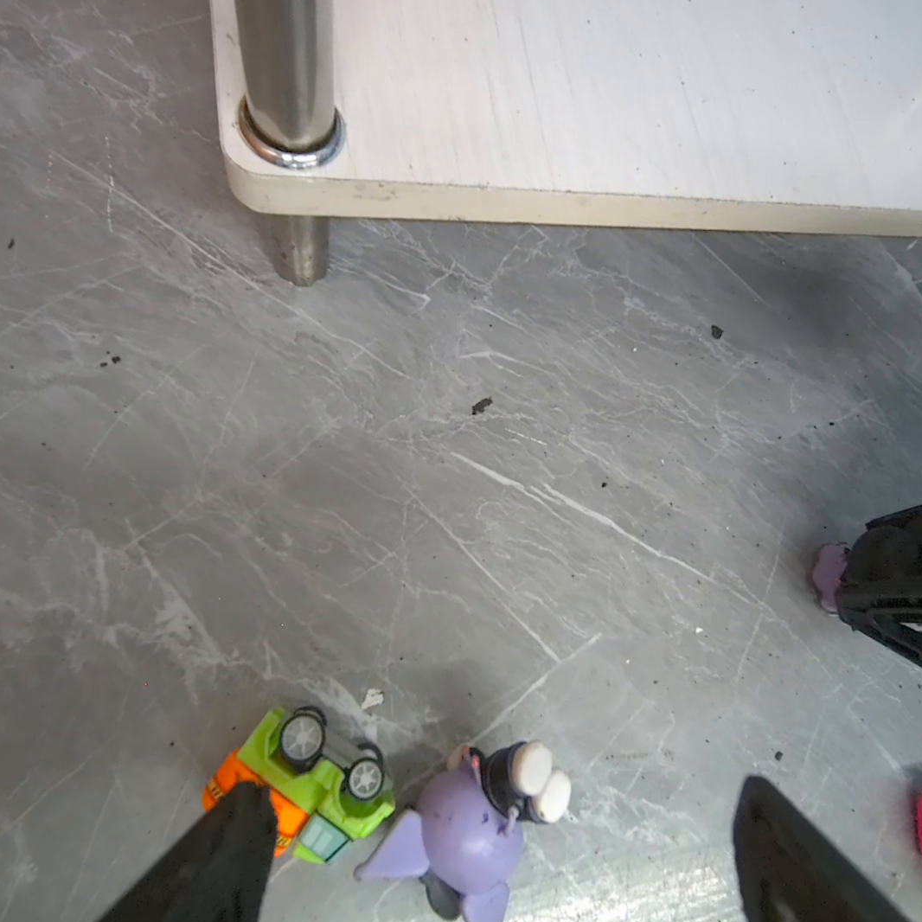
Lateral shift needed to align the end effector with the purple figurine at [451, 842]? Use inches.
left by 0.6in
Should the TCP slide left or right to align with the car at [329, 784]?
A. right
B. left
B
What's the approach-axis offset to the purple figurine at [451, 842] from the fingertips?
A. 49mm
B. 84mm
A
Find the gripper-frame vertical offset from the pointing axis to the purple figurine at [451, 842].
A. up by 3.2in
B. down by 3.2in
B
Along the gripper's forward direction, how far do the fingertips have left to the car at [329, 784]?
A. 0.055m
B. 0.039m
A
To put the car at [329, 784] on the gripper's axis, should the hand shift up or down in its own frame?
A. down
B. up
A
